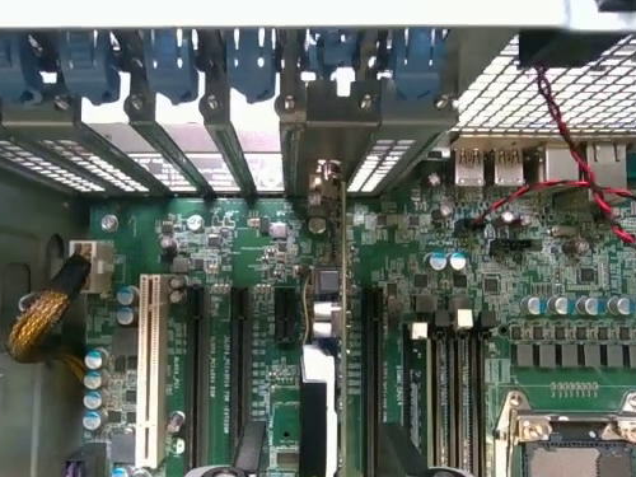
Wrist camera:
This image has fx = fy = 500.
distance from camera to the gpu near (317, 434), in centimeters?

16.0 cm.

distance from camera to the point at (447, 290), in centimeters?

24.2 cm.

distance from camera to the point at (626, 4), in centimeters?

9.7 cm.

distance from camera to the point at (593, 270), in centimeters?

24.5 cm.

distance from camera to the point at (430, 48), in centimeters?

12.0 cm.

distance from camera to the point at (524, 220), in centimeters?

23.5 cm.

Checking: how far is the point at (9, 382) from my camera right now, in centimeters?

18.0 cm.

How far into the scene is the point at (457, 129), counting from the camera, in centimeters?

20.8 cm.

